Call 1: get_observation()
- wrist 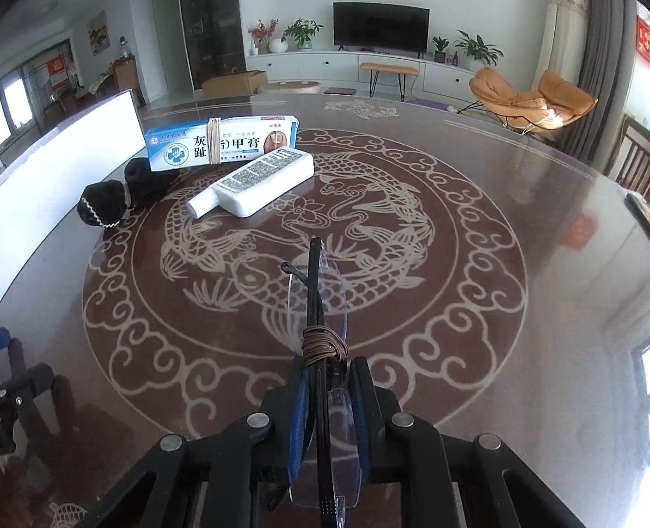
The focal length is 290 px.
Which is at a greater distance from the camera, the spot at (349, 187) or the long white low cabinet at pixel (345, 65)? The long white low cabinet at pixel (345, 65).
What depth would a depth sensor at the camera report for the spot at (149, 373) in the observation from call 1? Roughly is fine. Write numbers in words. Five inches.
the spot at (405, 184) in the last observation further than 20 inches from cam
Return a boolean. False
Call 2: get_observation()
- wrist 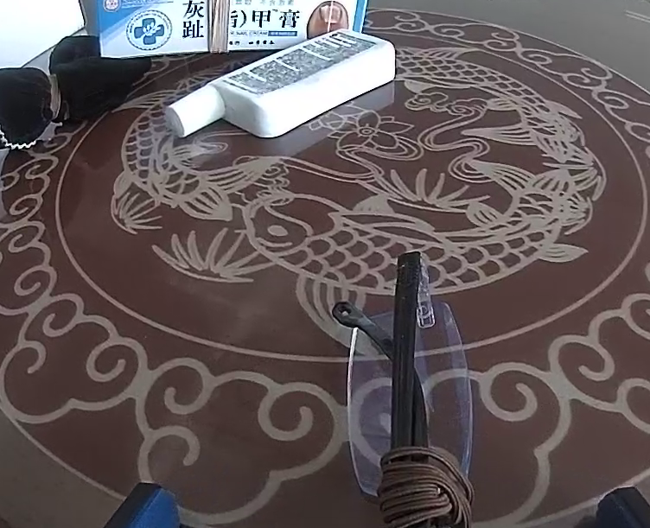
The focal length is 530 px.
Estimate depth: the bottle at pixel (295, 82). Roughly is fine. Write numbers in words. Nine inches.
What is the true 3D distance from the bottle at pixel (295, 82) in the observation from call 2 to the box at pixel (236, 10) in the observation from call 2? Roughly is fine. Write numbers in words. Three inches.
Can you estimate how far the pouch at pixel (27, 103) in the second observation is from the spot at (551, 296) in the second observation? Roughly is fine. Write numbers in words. Nine inches.
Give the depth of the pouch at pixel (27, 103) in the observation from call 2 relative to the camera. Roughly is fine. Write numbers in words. Nine inches.
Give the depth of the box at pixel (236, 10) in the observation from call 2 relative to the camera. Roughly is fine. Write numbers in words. Ten inches.
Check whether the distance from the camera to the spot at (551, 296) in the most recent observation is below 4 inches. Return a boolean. False
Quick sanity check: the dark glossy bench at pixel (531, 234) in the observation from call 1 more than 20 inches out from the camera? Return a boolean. False
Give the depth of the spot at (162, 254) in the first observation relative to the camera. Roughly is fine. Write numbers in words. Seven inches.
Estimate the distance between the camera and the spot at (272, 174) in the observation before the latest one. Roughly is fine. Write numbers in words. Nine inches.
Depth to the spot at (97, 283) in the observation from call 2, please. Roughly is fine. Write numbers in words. Seven inches.
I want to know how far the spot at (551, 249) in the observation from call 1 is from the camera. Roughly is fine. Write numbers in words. Seven inches.
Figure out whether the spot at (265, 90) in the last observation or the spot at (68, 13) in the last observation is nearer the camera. The spot at (265, 90) in the last observation.
